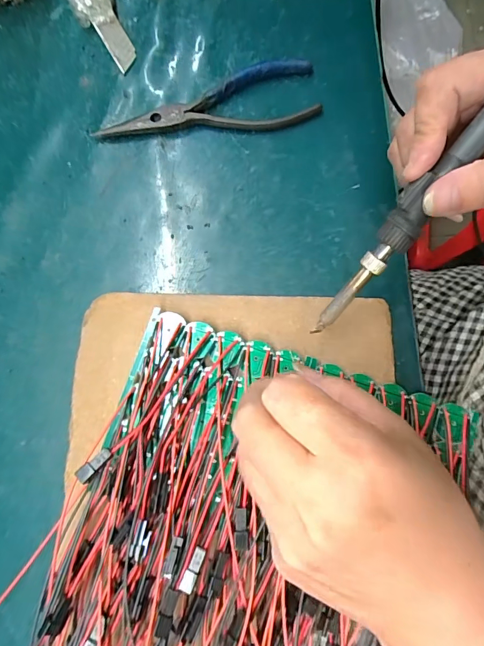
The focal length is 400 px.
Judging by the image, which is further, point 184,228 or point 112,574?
point 184,228

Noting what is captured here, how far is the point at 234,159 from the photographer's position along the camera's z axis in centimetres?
27.4

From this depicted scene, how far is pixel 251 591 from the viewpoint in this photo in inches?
8.32

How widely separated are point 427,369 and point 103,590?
28.2 centimetres

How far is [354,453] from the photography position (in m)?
0.148

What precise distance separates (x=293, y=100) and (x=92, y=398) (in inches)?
9.58

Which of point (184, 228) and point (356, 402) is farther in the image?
point (184, 228)

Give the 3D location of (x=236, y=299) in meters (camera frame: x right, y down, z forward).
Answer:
(-0.003, -0.016, 0.258)

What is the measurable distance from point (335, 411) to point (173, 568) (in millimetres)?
119

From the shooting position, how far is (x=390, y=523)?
5.70 inches

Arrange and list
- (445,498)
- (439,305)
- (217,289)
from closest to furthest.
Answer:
(445,498), (217,289), (439,305)

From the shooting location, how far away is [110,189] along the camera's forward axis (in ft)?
0.914

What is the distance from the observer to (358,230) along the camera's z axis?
258 millimetres

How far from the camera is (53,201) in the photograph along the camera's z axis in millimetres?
281

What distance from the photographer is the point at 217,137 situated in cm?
27.7

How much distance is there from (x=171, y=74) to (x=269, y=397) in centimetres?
25.0

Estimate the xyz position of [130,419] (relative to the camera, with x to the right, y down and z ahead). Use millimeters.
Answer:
(-63, 54, 239)

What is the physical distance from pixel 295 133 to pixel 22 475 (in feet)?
0.925

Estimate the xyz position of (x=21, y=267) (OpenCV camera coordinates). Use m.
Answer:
(-0.147, -0.039, 0.277)

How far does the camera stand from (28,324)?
0.272m

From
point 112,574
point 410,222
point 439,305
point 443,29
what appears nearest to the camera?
point 410,222

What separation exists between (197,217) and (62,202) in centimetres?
9.6

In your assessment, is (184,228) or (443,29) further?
(443,29)
